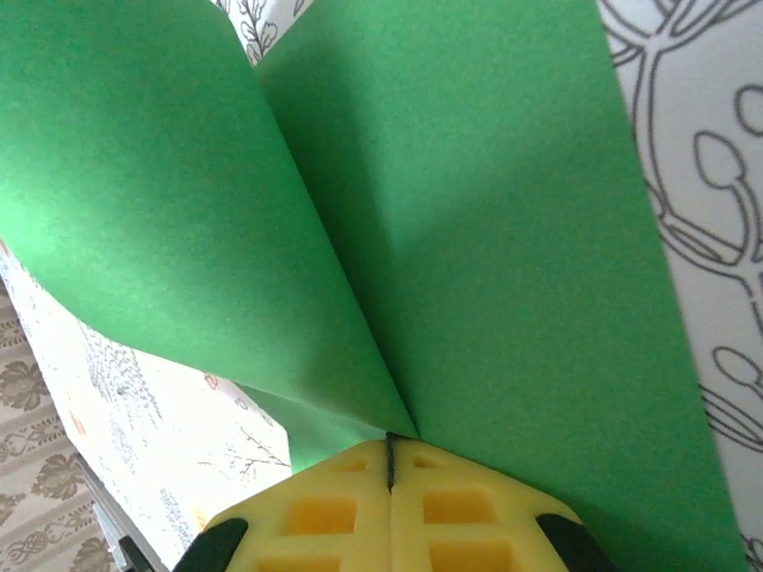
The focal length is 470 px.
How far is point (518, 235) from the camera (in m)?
0.060
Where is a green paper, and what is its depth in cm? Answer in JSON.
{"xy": [157, 209], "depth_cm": 5.0}
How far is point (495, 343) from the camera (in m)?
0.068
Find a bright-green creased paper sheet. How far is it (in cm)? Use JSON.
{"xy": [457, 136], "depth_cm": 6.2}
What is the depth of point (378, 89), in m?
0.068
